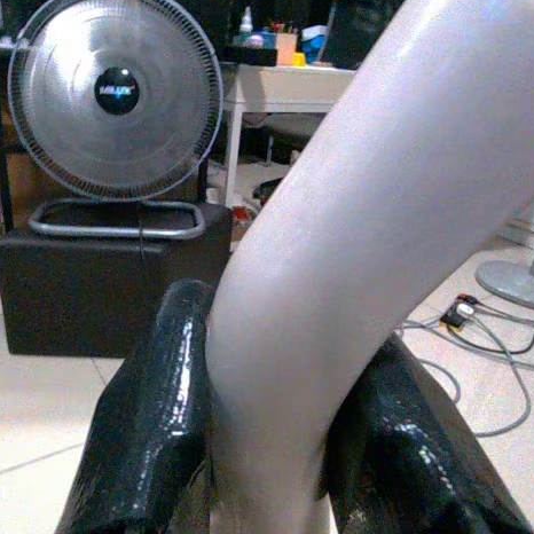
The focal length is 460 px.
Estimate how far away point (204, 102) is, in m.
0.952
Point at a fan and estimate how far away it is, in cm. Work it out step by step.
Position in the image: (115, 93)
Endpoints: (11, 108), (221, 113)
Apparent size = √((221 - 11)² + (113 - 108)²) = 210 px
True size ≈ 41.4 cm
Depth = focal length × true size / apparent size = 460 × 41.4 / 210 = 90.7 cm
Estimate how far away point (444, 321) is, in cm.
127.5
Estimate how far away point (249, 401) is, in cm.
6.2
